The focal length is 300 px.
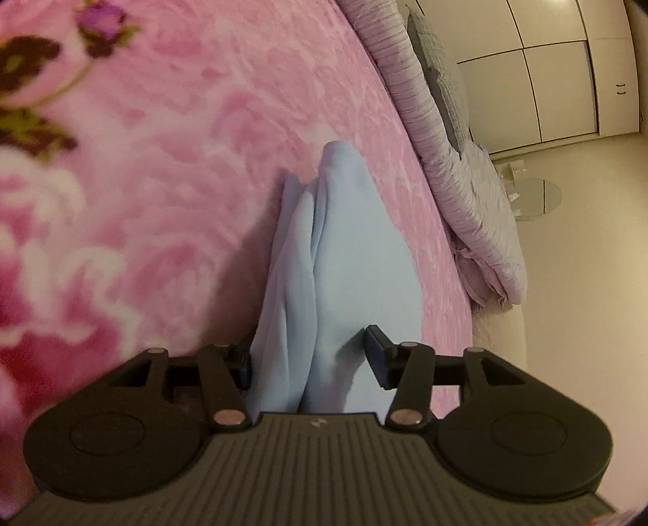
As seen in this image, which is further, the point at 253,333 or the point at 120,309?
the point at 253,333

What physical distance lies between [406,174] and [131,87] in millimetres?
597

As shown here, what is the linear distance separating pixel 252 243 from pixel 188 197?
4.8cm

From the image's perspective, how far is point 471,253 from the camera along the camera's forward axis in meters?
1.031

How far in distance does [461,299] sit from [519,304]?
42.1 centimetres

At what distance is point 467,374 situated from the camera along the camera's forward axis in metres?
0.076

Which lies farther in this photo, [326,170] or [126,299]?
[326,170]

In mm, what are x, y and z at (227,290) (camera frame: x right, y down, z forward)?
(-45, 15, 143)

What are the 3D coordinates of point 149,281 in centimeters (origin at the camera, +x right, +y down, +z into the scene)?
(-6.7, 0.8, 10.5)

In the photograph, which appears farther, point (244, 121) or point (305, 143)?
point (305, 143)

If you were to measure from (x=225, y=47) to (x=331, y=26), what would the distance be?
364mm

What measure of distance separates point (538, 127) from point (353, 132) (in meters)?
2.374

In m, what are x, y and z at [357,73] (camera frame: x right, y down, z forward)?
(0.068, -0.339, 0.467)

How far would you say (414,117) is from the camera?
688mm

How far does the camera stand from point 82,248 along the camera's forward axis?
80mm

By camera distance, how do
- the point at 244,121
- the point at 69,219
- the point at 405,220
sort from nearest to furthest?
the point at 69,219
the point at 244,121
the point at 405,220

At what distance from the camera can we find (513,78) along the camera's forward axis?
1.541 metres

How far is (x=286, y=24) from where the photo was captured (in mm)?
273

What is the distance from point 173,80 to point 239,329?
13.7cm

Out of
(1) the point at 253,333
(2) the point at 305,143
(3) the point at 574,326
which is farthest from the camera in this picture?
(3) the point at 574,326

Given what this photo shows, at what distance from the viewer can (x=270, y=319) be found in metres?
0.123

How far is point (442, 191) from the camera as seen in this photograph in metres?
0.843

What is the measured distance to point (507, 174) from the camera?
191.6 centimetres
